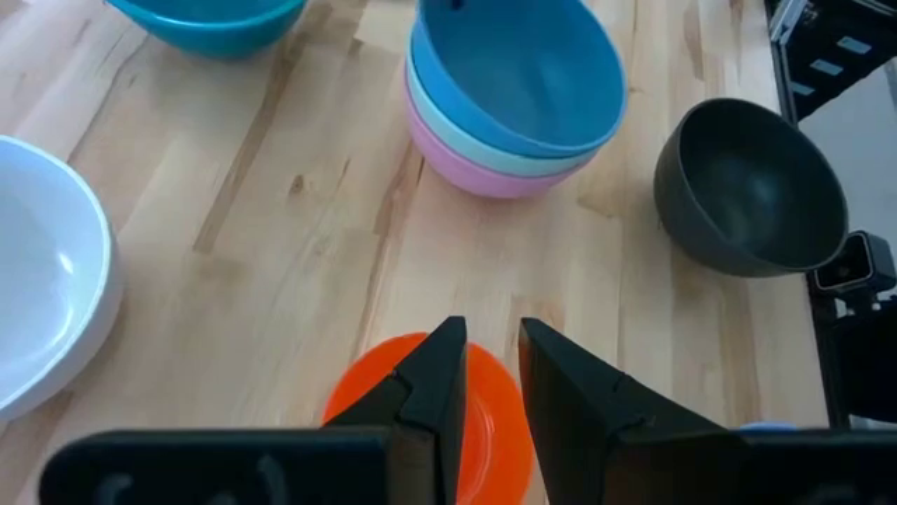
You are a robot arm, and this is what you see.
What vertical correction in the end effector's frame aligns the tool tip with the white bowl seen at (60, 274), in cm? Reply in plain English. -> The up/down offset of the white bowl seen at (60, 274) from the tool axis, in the gripper's own frame, is 4.3 centimetres down.
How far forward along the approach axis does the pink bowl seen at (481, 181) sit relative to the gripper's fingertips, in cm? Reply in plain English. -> Only counting the approach direction, the pink bowl seen at (481, 181) is forward of the fingertip plane by 19.9 centimetres.
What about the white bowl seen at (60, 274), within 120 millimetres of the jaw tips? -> Nope.
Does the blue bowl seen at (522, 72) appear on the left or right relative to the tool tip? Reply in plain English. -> To reach the blue bowl seen at (522, 72), the hand has to go right.
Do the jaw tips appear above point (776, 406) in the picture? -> Yep.
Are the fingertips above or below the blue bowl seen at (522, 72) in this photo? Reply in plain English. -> In the photo, the fingertips are below the blue bowl seen at (522, 72).
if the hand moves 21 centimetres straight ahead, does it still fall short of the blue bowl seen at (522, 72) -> Yep.
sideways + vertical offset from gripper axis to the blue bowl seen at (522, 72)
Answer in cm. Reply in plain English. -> The sideways and vertical offset from the gripper's axis to the blue bowl seen at (522, 72) is 4.1 centimetres right and 7.0 centimetres up.
